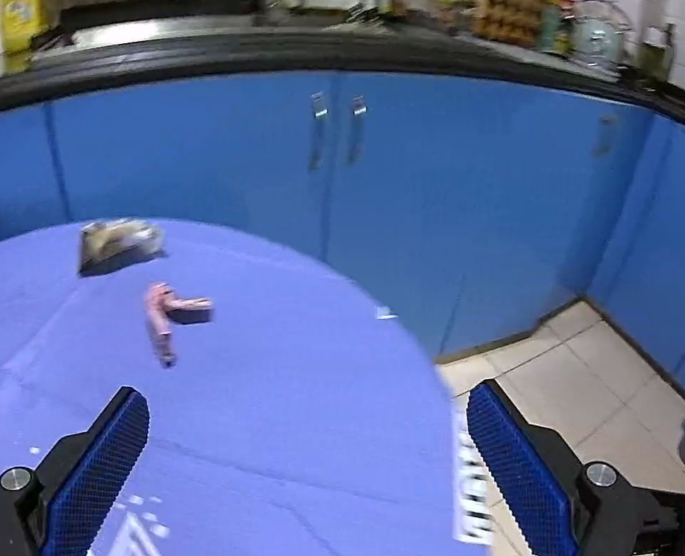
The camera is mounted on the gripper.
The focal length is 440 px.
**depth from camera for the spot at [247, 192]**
57.3 centimetres, roughly.

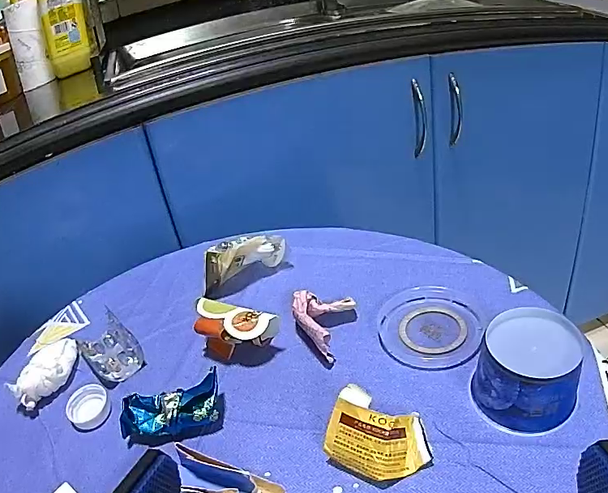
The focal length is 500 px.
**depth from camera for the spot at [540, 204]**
82.5 centimetres, roughly.

